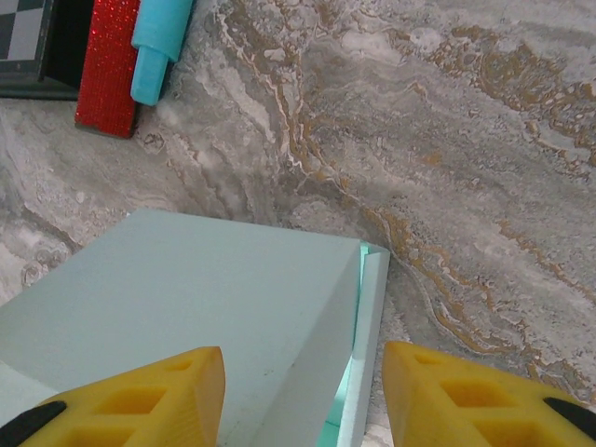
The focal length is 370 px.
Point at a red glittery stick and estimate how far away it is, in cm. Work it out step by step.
Position in the image: (106, 107)
Opposite edges: (85, 63), (134, 69)
Apparent size = √((134 - 85)² + (69 - 63)²) = 49 px
Real size ≈ 3.5 cm
Depth = focal length × real size / apparent size = 370 × 3.5 / 49 = 26.4 cm
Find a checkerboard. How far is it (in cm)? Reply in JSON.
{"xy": [21, 16], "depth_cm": 29.5}
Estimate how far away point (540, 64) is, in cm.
16.8
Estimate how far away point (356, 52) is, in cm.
21.0
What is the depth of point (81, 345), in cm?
13.7
